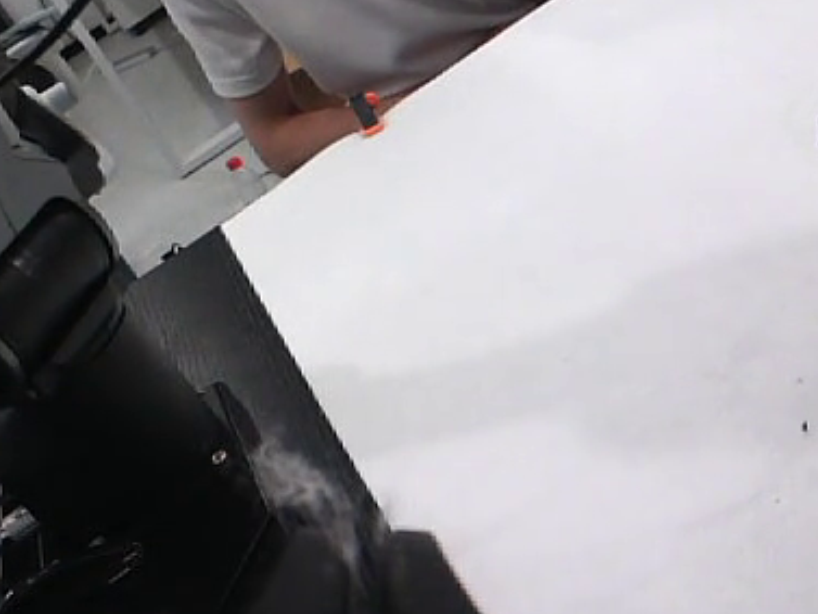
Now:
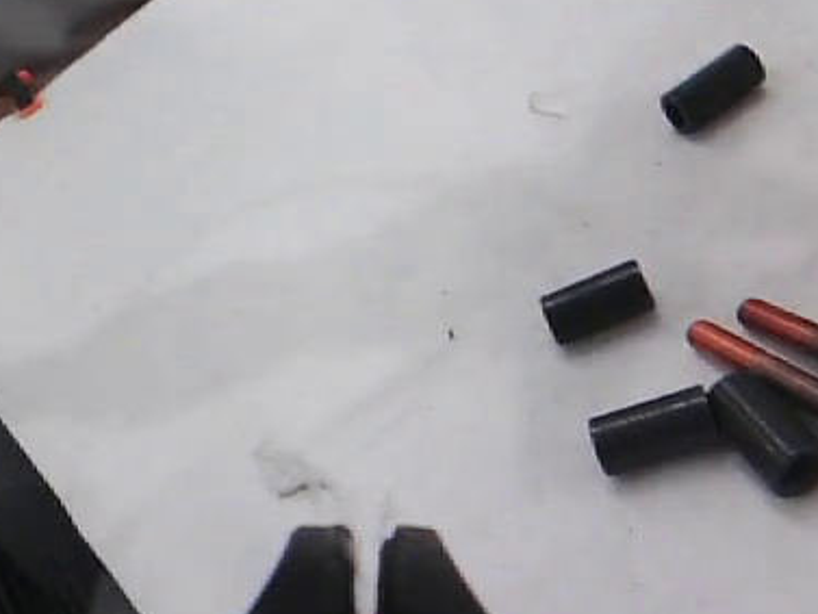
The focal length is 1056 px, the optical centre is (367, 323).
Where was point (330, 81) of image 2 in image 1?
[684, 139]
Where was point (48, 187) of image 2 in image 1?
[386, 209]
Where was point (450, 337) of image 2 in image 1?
[803, 430]
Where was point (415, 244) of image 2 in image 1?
[769, 324]
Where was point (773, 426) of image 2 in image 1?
out of view
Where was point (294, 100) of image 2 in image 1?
[642, 155]
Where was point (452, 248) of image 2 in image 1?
[811, 335]
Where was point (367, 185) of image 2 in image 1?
[718, 254]
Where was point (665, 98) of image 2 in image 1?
out of view
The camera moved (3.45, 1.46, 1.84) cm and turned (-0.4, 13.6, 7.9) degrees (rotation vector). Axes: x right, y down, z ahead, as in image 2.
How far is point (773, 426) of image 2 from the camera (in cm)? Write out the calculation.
Same point in image 1: out of view, so can't triangulate
Depth ≈ 27.5 cm
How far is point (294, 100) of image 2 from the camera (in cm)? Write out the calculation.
Same point in image 1: (642, 155)
Lens distortion: small
Without the rotation = (642, 155) rotated by (0.4, -13.6, -7.9) degrees = (361, 134)
Parallax in x = 361 − 294 = 67 px
Pixels from centre = 361 − 367 = -6 px
Depth = (focal length × move right − pixels from centre × move ahead) ÷ parallax = (1056 × 3.45 − (-6) × 1.84) ÷ 67 = (3643.2 − (-11.04)) ÷ 67 = 3654.24 ÷ 67 = 54.5 cm
